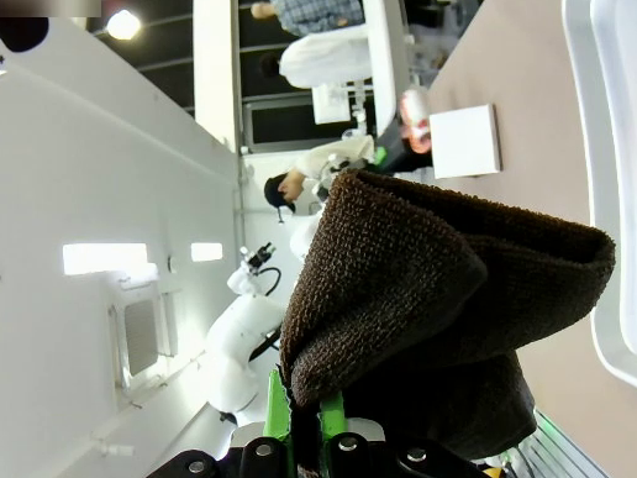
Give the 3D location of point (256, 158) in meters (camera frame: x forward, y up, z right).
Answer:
(5.601, 1.016, -0.777)

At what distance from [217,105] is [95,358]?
3.60 metres

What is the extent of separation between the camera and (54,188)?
218.0 cm

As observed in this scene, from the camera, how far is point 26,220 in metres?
1.93

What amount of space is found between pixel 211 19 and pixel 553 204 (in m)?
5.43

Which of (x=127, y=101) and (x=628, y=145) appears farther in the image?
(x=127, y=101)

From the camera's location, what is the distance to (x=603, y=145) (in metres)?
0.35

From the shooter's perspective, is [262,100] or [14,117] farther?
[262,100]

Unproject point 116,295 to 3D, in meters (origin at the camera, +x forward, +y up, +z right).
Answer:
(2.750, -0.366, -1.324)

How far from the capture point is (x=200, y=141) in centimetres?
443.6

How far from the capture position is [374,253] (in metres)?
0.11

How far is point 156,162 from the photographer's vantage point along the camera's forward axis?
3444 mm

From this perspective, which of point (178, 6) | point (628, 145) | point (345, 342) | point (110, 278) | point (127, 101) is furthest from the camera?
point (178, 6)

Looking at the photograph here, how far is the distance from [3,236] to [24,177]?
348mm

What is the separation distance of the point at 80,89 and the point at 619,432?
115.38 inches

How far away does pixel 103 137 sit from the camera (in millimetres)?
2681

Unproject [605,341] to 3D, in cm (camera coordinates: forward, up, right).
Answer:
(33.8, -8.7, 25.7)

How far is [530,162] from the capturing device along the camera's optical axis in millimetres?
550

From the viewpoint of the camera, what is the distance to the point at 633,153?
0.32m

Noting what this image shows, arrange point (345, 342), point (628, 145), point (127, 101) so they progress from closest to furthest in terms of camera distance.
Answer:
point (345, 342) → point (628, 145) → point (127, 101)

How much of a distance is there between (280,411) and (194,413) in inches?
159.68

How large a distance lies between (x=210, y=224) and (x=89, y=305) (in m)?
2.25

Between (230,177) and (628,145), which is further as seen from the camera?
(230,177)
